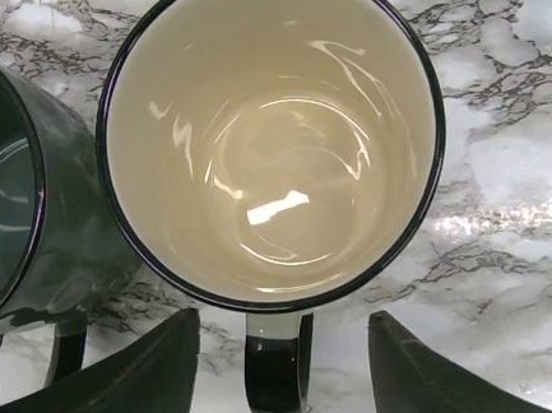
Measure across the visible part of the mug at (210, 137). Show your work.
Actual size ≈ 8.6 cm
Edge pixels: (109, 74), (396, 254)
Apparent size = √((396 − 109)² + (254 − 74)²) = 339 px
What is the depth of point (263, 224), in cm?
20.0
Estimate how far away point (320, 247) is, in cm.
20.0
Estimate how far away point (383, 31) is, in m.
0.12
